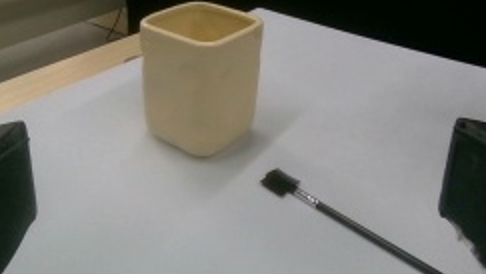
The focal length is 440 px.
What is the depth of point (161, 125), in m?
0.379
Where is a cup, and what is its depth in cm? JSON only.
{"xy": [201, 77], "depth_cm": 33.0}
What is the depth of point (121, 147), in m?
0.390
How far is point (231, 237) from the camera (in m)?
0.304
